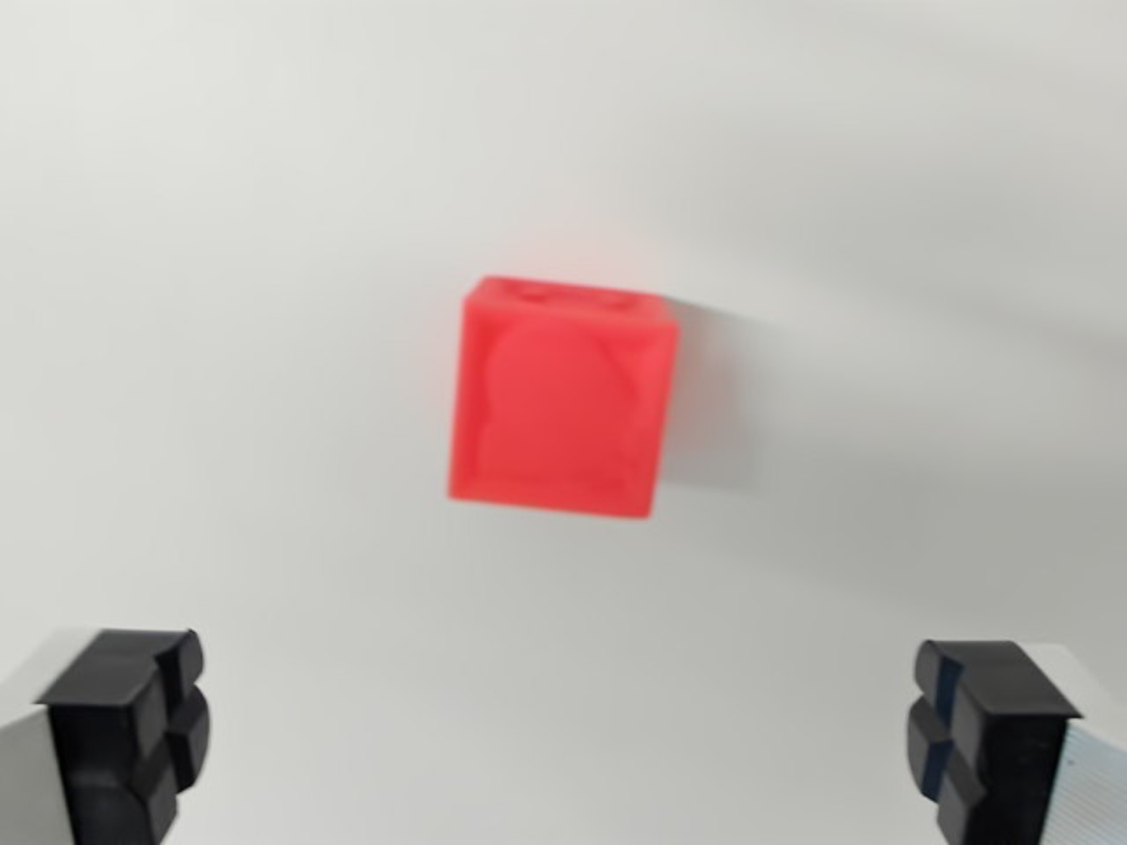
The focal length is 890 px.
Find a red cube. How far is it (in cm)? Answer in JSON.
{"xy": [566, 377], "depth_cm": 22.5}
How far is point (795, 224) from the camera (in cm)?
26.3
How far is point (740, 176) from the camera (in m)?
0.259
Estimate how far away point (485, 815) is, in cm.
31.9
